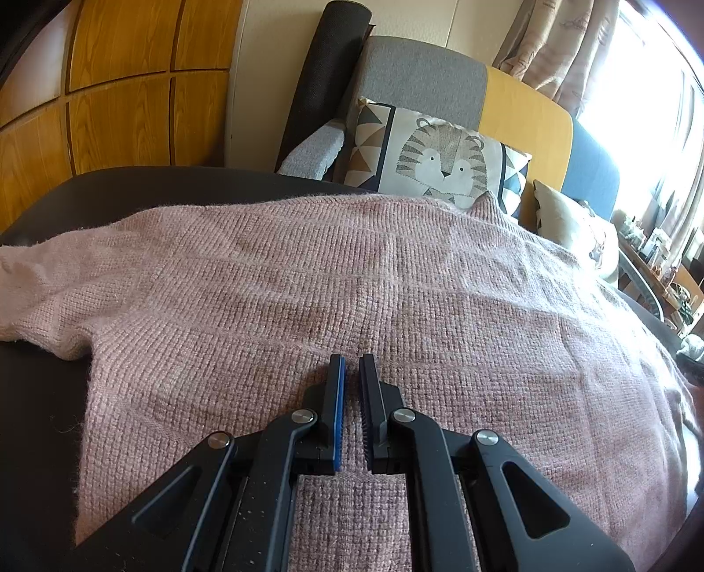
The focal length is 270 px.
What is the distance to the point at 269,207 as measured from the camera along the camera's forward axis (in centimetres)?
19.9

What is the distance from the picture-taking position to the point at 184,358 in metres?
0.11

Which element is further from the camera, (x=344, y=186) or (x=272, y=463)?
(x=344, y=186)

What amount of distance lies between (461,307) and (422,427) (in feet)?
0.36

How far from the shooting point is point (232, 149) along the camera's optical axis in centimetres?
99.5

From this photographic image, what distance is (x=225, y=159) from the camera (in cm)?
102.3

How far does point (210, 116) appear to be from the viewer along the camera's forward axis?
0.76 m

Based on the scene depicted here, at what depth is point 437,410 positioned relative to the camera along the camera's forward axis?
0.381ft

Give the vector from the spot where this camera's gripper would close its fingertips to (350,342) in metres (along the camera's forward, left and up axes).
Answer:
(0.005, -0.002, 0.009)

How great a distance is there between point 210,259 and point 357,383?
0.378 feet

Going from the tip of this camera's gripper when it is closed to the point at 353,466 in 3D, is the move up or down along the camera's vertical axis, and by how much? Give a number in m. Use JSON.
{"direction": "down", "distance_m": 0.035}

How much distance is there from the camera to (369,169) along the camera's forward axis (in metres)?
0.61

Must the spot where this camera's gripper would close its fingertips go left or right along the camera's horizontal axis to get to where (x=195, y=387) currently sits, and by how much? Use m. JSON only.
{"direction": "left", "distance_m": 0.067}

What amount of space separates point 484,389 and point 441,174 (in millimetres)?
605

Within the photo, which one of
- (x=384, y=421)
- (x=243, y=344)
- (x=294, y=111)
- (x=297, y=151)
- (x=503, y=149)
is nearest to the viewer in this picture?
(x=384, y=421)

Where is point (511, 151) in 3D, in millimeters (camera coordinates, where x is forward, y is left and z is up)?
(581, -460, 398)

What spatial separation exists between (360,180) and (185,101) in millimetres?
642

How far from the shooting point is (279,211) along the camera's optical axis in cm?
19.7

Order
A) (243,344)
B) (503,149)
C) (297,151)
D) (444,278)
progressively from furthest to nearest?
(503,149)
(297,151)
(444,278)
(243,344)

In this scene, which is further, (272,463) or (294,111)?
(294,111)

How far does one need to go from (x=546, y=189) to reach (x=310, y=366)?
89.2cm

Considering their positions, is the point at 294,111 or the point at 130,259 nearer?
the point at 130,259

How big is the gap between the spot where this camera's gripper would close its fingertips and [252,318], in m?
0.05

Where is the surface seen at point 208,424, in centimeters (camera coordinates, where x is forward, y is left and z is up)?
(9.1, 5.8, -5.5)

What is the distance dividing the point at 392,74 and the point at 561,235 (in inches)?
26.96

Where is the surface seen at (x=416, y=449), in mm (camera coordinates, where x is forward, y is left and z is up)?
(63, -19, -43)

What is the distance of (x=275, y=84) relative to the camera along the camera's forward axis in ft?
2.57
